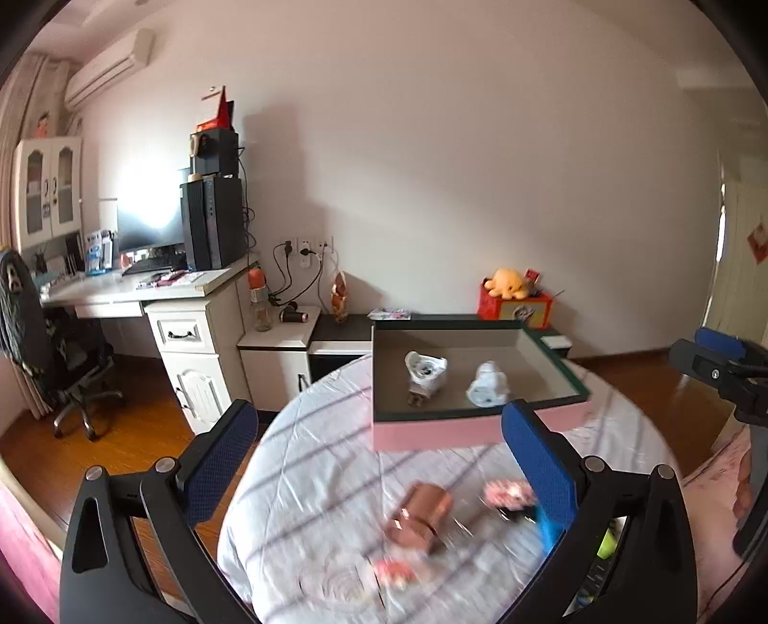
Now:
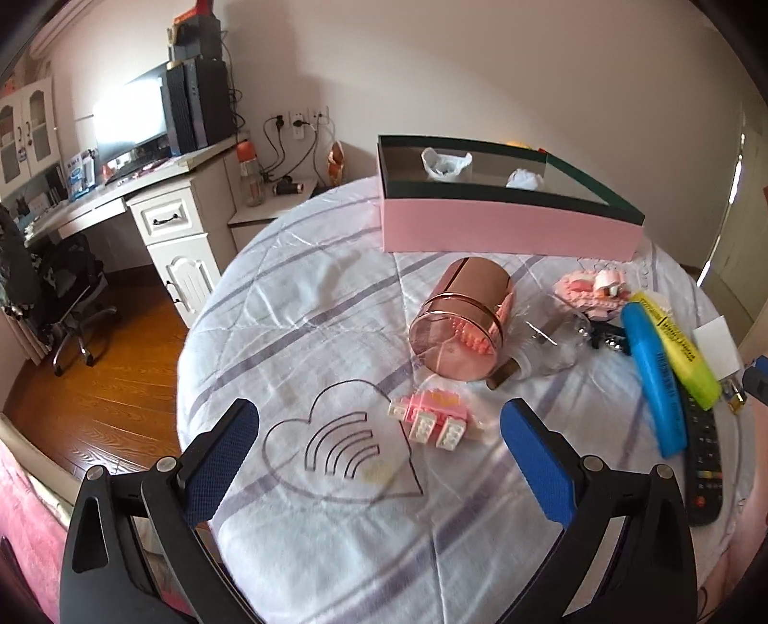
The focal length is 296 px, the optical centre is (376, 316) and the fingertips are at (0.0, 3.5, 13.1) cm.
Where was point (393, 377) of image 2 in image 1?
[373, 549]
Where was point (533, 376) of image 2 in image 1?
[457, 548]
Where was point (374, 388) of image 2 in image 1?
[361, 555]
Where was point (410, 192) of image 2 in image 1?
[391, 418]
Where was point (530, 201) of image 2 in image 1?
[483, 414]
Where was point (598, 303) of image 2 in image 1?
[513, 504]
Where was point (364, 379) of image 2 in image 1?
[356, 550]
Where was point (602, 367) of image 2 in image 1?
[516, 535]
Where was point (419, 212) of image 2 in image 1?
[397, 431]
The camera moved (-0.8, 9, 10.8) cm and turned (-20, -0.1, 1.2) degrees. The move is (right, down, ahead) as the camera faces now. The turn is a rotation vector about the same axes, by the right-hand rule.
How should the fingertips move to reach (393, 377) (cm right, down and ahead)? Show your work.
In image 1: (373, 549)
Lens distortion: too large to triangulate
Depth by eye ≈ 14.4 cm
Right of the camera = (x − centre x) × depth / focal length = (393 − 376) × 14.4 / 296 = 0.8 cm
Down from the camera = (y − centre y) × depth / focal length = (377 − 316) × 14.4 / 296 = 3.0 cm
Offset = (right, down, depth) − fingertips = (0.8, 3.0, 14.4) − (0.0, 3.5, 13.1) = (0.8, -0.5, 1.3) cm
Is that point where the fingertips would close? maybe
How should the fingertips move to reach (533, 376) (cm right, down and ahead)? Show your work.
In image 1: (457, 548)
Lens distortion: too large to triangulate
Depth by eye ≈ 14.1 cm
Right of the camera ≈ 8.4 cm
Down from the camera ≈ 3.2 cm
Offset = (right, down, depth) − fingertips = (8.4, 3.2, 14.1) − (0.0, 3.5, 13.1) = (8.4, -0.3, 1.0) cm
Is that point where the fingertips would close? no
